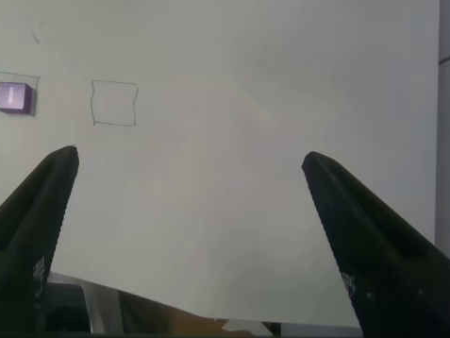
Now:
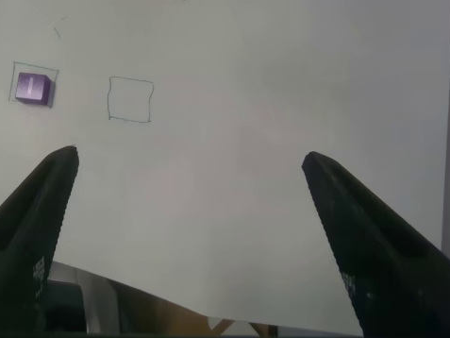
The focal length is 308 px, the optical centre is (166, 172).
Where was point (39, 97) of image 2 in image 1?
[20, 106]
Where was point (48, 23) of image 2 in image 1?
[25, 28]
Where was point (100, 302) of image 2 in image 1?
[102, 302]
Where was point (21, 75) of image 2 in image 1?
[0, 84]
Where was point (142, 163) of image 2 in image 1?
[131, 167]
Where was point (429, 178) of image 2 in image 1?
[422, 166]
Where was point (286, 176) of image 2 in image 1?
[277, 171]
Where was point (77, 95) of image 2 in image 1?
[60, 102]
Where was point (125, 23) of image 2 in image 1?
[105, 24]
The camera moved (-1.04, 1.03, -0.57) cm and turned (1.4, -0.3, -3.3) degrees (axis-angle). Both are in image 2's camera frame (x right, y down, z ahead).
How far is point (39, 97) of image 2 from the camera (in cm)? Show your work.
Match in image 1: (20, 106)
Lens distortion: small
With the camera's turn undone = (20, 106) rotated by (-1.4, 0.3, 3.3) degrees = (27, 106)
Shift in x = 27 - 39 = -12 px
Pixels from centre = 27 - 166 = -139 px
Depth = (focal length × move right - pixels from centre × move ahead) / shift = (308 × (-1.04) - (-139) × (-0.57)) / (-12) = (-320.32 - 79.23) / (-12) = -399.55 / (-12) = 33.3 cm
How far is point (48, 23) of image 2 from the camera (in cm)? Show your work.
Match in image 1: (25, 28)
Lens distortion: small
With the camera's turn undone = (25, 28) rotated by (-1.4, 0.3, 3.3) degrees = (37, 30)
Shift in x = 37 - 48 = -11 px
Pixels from centre = 37 - 166 = -129 px
Depth = (focal length × move right - pixels from centre × move ahead) / shift = (308 × (-1.04) - (-129) × (-0.57)) / (-11) = (-320.32 - 73.53) / (-11) = -393.85 / (-11) = 35.8 cm
